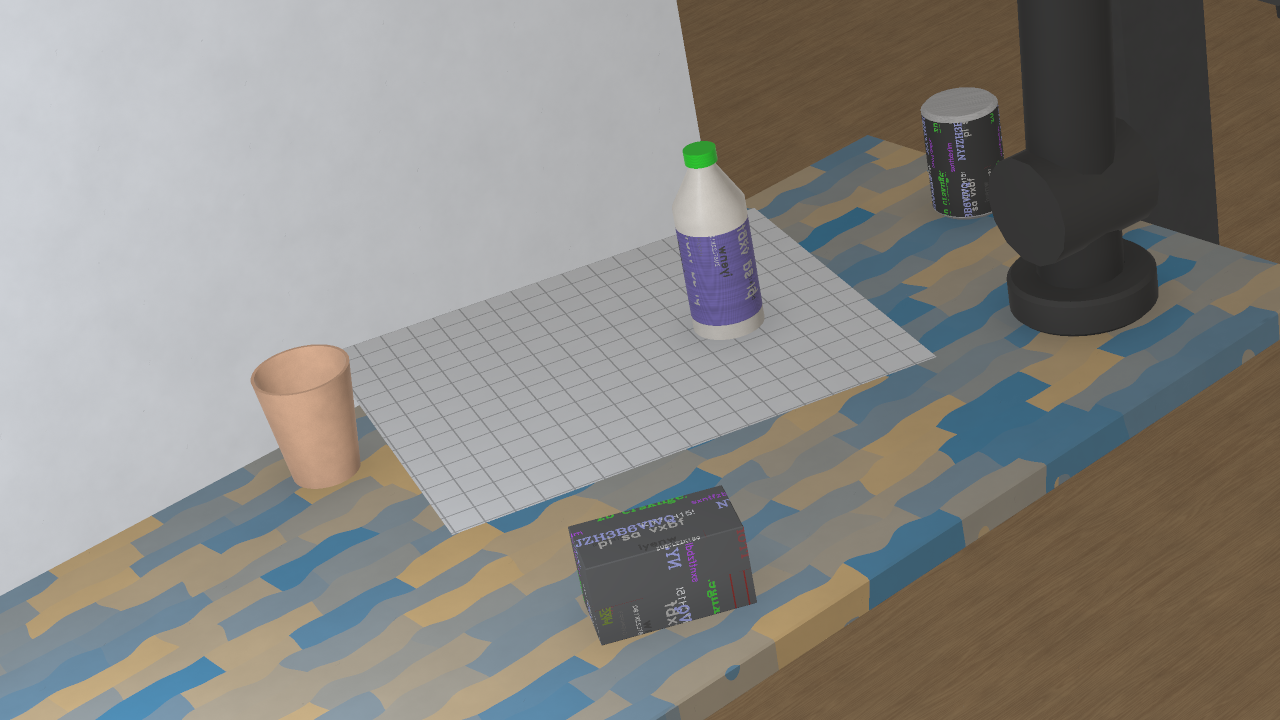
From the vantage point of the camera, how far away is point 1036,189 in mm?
2206

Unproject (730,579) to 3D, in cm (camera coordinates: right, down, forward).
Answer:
(6.9, 16.8, 197.0)

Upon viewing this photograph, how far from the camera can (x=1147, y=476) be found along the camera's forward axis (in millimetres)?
3384

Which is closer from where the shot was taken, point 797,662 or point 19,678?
point 19,678

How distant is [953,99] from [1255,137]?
186.5 centimetres

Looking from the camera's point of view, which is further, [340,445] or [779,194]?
[779,194]

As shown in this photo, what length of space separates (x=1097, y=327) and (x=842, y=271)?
288 millimetres

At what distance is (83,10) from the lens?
2.418 m

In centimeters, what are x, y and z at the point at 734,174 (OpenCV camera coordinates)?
(16.2, -31.8, 440.8)

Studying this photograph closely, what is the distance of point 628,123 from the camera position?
2.887m

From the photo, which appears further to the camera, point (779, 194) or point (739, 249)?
point (779, 194)

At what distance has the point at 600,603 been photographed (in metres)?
1.953

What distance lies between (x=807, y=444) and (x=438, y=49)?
74.0 centimetres

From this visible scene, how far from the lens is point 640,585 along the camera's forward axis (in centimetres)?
195.4

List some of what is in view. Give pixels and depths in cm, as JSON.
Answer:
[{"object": "bottle", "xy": [716, 249], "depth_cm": 231.5}, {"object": "box", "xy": [663, 564], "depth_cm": 195.1}]

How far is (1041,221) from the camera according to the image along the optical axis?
87.37 inches

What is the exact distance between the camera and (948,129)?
8.009ft

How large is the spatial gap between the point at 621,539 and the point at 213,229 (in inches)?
31.02
